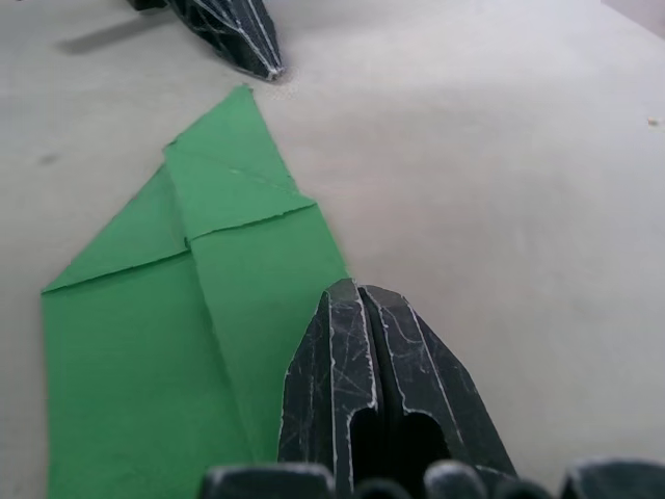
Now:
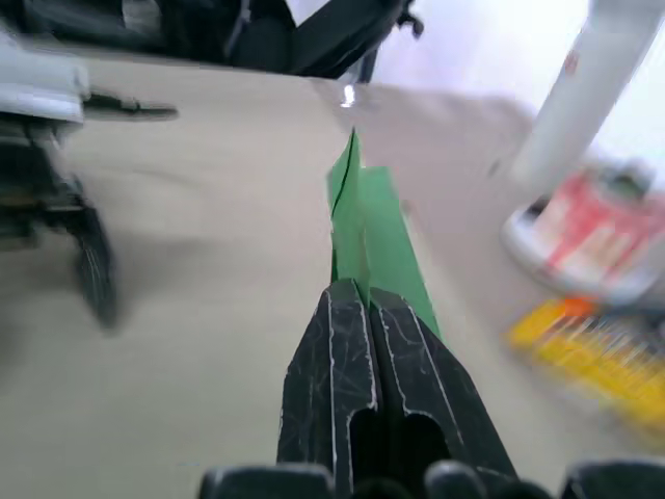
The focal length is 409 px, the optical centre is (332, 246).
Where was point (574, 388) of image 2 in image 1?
out of view
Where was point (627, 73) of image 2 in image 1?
out of view
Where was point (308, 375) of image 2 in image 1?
on the gripper
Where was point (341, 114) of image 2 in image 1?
out of view
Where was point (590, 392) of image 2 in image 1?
out of view
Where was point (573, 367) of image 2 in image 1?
out of view
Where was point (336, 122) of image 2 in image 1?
out of view
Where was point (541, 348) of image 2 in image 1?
out of view
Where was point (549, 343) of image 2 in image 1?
out of view
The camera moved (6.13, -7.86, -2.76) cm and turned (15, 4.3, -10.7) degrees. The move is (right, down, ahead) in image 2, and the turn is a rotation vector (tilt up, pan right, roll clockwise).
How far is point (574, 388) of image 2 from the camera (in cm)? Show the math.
Same point in image 1: out of view, so can't triangulate
Depth ≈ 24.3 cm
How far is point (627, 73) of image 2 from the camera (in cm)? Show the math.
Same point in image 1: out of view, so can't triangulate
Depth ≈ 39.6 cm
